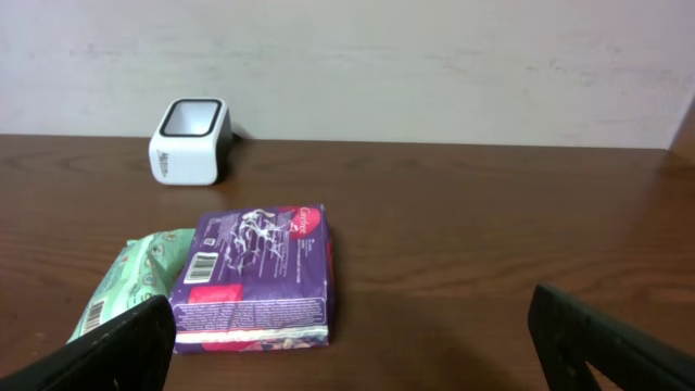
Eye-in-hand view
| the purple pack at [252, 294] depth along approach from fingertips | 0.12 m |
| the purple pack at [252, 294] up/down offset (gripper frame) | down by 0.09 m |
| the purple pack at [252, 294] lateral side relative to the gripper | left |
